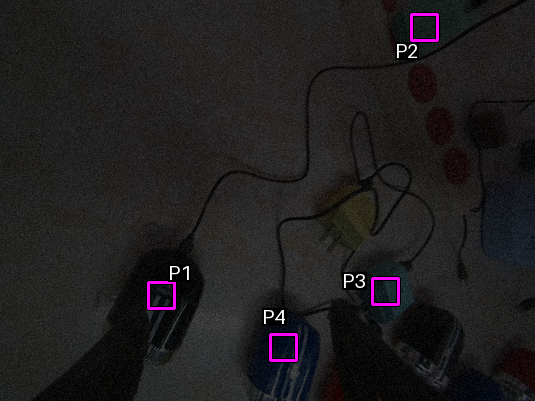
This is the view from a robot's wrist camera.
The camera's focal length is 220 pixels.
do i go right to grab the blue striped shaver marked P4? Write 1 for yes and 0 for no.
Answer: 1
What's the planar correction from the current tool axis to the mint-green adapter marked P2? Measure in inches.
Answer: 6.3 right and 4.7 up
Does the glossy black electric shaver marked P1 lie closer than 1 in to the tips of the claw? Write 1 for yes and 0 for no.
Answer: 0
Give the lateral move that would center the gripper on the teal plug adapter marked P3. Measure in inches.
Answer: 5.6 right
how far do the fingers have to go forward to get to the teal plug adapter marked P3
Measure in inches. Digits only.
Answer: 3.5
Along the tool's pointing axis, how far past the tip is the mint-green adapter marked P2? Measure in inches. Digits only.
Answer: 6.5
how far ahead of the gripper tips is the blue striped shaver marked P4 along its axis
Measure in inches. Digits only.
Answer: 1.8
